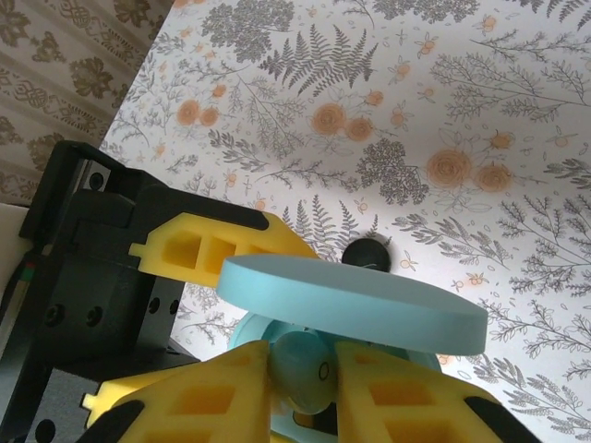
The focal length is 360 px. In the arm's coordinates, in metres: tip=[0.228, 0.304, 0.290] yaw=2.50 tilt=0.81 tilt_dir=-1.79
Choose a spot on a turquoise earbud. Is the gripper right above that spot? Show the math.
Turquoise earbud: pixel (300, 369)
Spot straight below the gripper: (302, 358)
Offset right in the image: about 0.004 m
Offset up in the image: about -0.001 m
Image right, in the arm's axes = (cos(yaw), sin(yaw)) = (cos(2.50), sin(2.50)) = (-0.801, 0.598)
Image up, in the arm's axes = (-sin(yaw), cos(yaw)) = (-0.598, -0.801)
Move = offset right * image right + offset up * image up = 0.004 * (-0.801, 0.598) + (-0.001) * (-0.598, -0.801) = (-0.003, 0.003) m
Target = tip + move = (0.228, 0.304) + (-0.003, 0.003) = (0.225, 0.307) m
Distance to move = sqrt((-0.003)^2 + 0.003^2) = 0.004 m
Lined up (within 0.02 m)? 0.004 < 0.02, so yes
